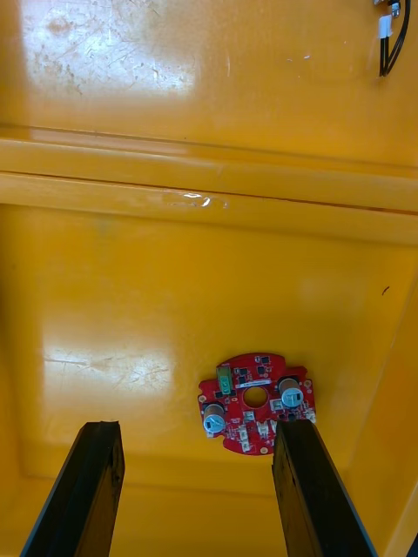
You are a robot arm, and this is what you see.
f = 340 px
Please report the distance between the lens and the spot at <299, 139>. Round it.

About 0.21 meters.

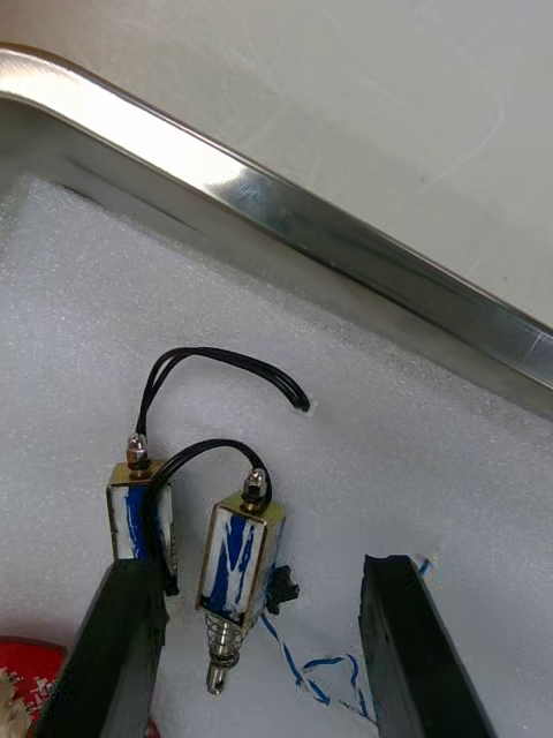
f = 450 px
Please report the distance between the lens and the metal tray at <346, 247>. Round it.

About 0.10 meters.

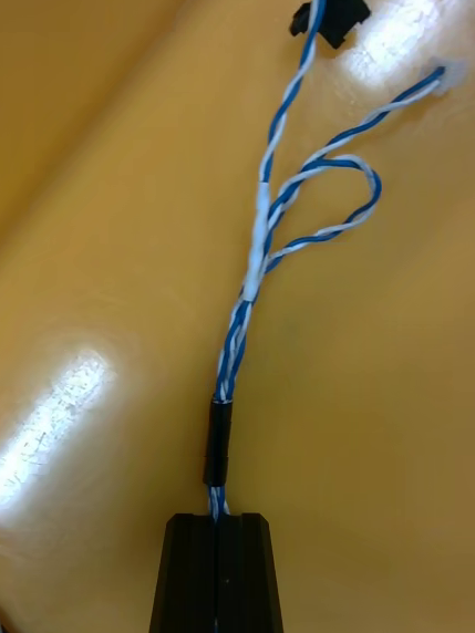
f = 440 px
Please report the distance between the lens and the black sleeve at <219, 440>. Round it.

About 0.10 meters.

